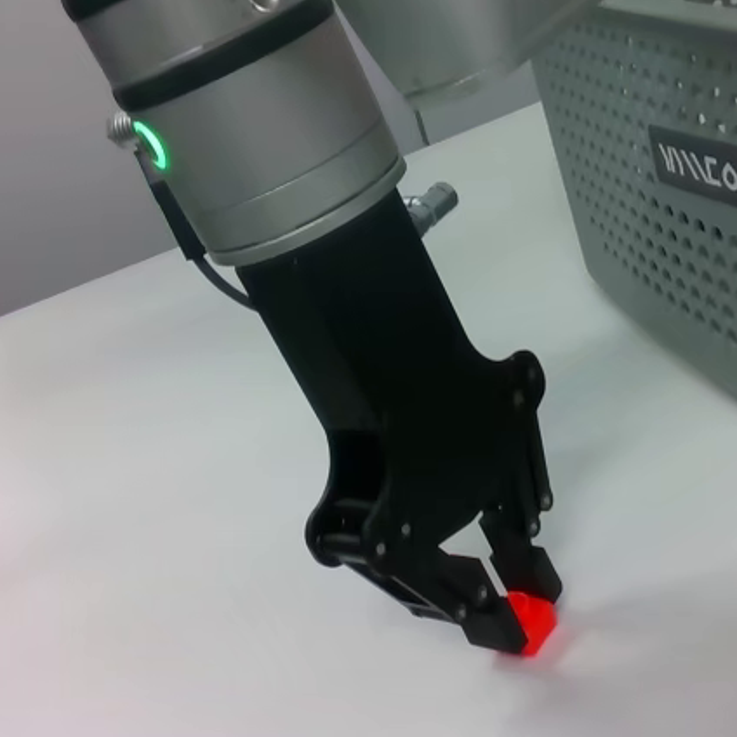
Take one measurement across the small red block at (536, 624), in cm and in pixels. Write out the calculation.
Actual size ≈ 1.6 cm
Opposite edges: (529, 595), (542, 646)
Size in pixels = √((542 - 529)² + (646 - 595)²) = 53 px
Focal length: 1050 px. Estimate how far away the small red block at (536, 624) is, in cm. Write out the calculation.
Distance from the camera = focal length · actual size / size in pixels = 1050 · 1.6 / 53 = 31.7 cm
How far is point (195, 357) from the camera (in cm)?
57.9
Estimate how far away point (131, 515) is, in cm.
46.0
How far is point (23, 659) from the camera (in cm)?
39.6
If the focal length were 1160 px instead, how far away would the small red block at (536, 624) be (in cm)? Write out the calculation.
Distance from the camera = focal length · actual size / size in pixels = 1160 · 1.6 / 53 = 35.0 cm
